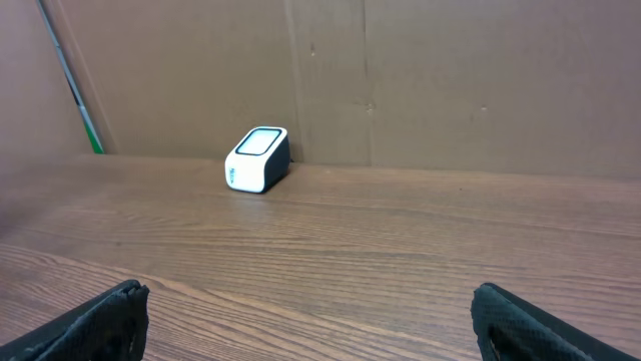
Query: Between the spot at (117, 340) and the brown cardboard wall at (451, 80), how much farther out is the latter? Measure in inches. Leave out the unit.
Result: 17.9
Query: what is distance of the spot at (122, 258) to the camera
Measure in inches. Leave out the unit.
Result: 17.8
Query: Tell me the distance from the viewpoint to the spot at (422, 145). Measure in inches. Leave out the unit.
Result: 23.6
